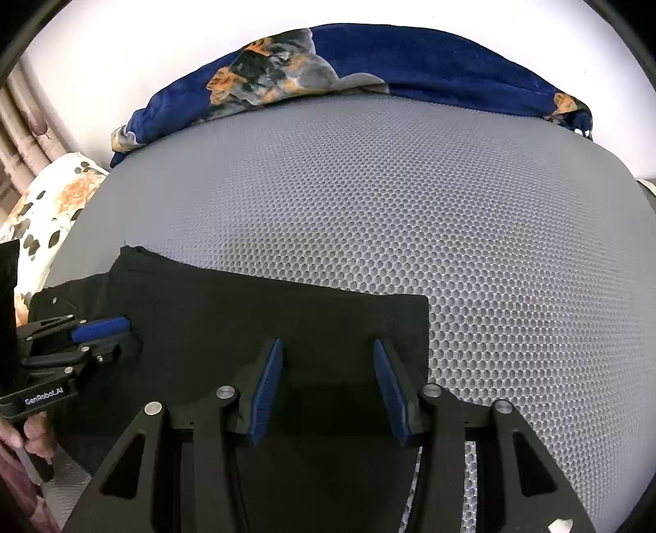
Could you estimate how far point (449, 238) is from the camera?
15.9 centimetres

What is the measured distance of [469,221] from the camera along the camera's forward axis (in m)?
0.164

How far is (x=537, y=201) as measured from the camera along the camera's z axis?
0.520ft

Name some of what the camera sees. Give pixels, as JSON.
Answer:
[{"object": "blue patterned blanket", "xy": [410, 62]}]

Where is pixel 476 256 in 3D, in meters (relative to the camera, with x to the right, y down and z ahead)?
(0.101, -0.015, 0.149)

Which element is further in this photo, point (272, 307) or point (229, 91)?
point (229, 91)

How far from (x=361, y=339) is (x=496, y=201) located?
0.518ft

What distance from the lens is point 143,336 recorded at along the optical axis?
156 mm

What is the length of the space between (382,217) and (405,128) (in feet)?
0.454

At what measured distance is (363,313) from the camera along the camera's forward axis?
0.136 metres

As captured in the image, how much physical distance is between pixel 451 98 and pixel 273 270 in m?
0.318

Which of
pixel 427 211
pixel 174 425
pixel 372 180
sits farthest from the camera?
pixel 372 180

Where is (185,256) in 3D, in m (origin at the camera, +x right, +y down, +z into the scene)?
(-0.126, -0.021, 0.203)

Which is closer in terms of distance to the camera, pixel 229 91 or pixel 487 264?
pixel 487 264

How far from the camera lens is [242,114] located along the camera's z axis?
34.2cm

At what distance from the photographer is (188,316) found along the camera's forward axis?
0.157 m

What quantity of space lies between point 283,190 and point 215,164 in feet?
0.425

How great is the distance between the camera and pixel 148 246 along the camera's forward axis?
0.743ft
